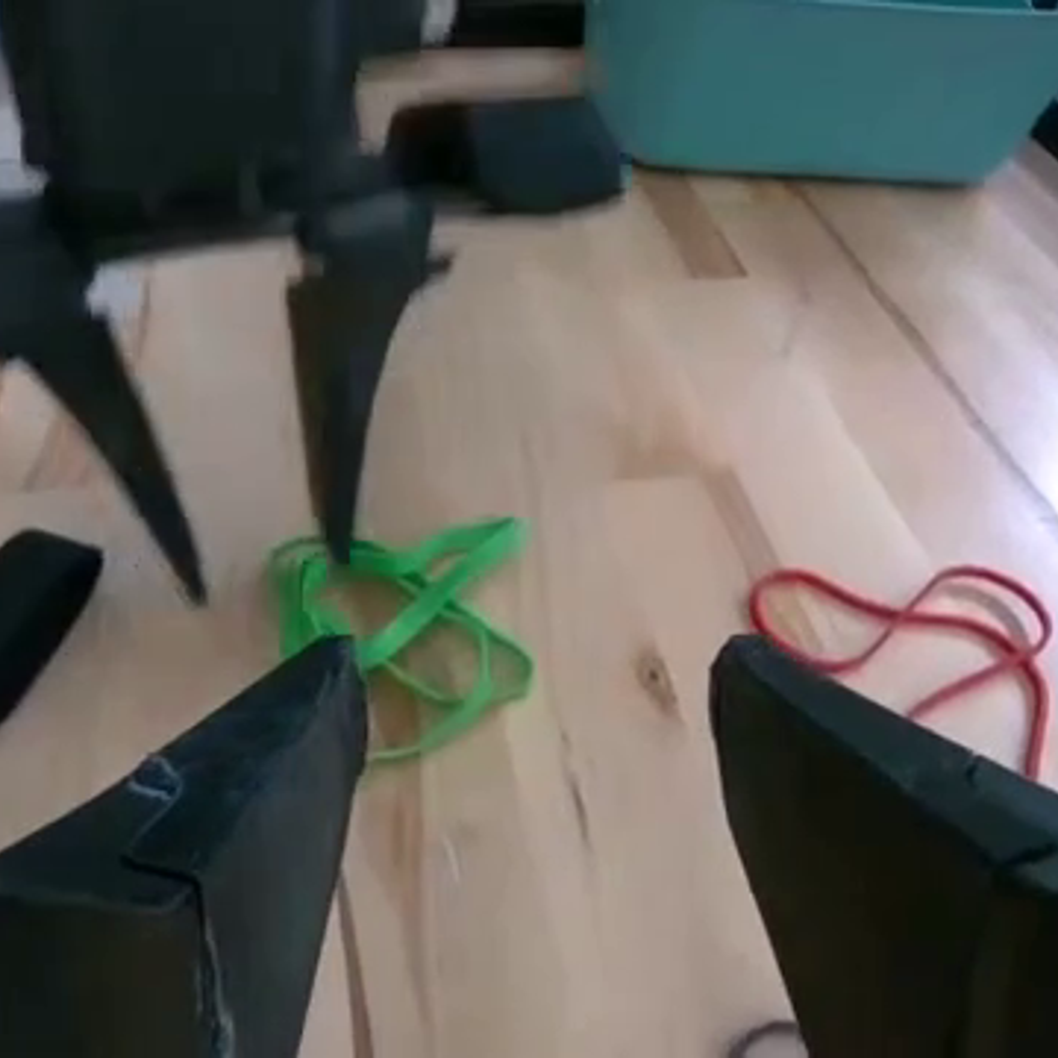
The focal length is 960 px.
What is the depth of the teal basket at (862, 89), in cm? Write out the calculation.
True span ≈ 18.0 cm
Edge pixels: (595, 92), (1056, 92)
Span in the image = 1056 - 595 = 461 px
Distance = focal length * true span / span in the image = 960 * 18.0 / 461 = 37.5 cm
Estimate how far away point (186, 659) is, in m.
0.235
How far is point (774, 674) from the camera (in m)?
0.094
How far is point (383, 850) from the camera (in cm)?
20.7
